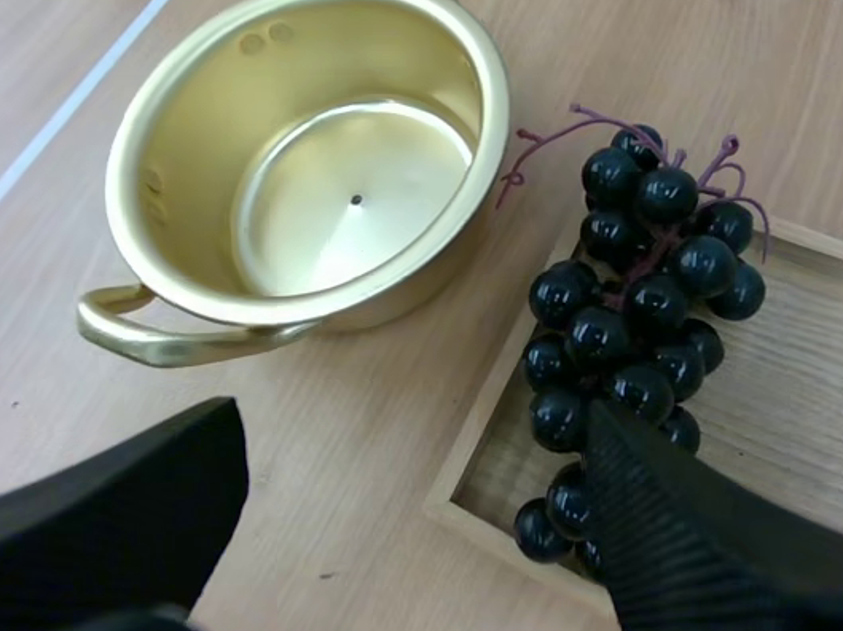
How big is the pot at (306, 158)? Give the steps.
Actual size: about 17.6 cm
Opposite edges: (89, 340), (482, 29)
Size in pixels = sqrt((482 - 89)^2 + (340 - 29)^2) = 501 px
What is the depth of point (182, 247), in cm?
25.7
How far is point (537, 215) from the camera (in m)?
0.288
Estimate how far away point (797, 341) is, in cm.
23.7
